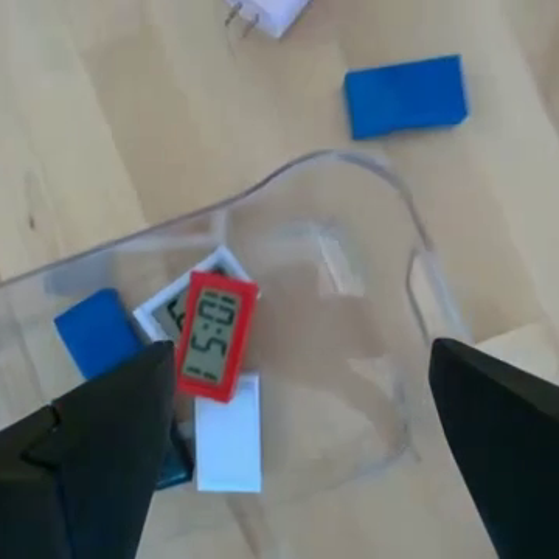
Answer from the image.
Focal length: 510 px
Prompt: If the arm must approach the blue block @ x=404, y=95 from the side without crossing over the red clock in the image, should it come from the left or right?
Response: Right

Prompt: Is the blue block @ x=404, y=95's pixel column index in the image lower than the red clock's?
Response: No

